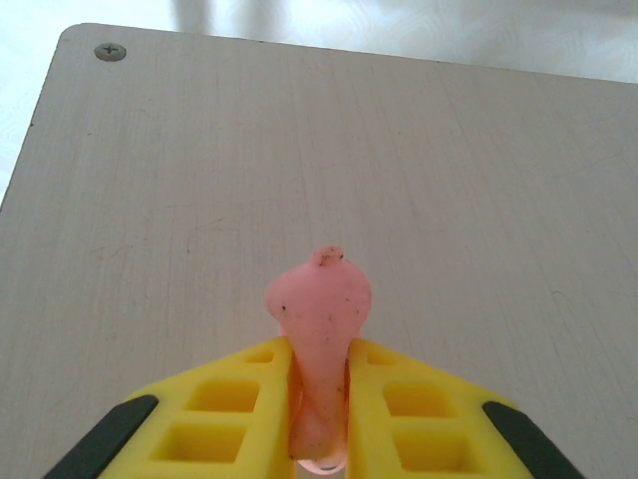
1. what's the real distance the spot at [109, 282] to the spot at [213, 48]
around 12 centimetres
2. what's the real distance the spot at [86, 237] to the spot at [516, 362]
around 14 centimetres
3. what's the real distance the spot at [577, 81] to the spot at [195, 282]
around 24 centimetres
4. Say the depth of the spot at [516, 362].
around 13 centimetres
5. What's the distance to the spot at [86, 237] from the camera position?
around 12 centimetres
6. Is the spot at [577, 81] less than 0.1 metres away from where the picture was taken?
no
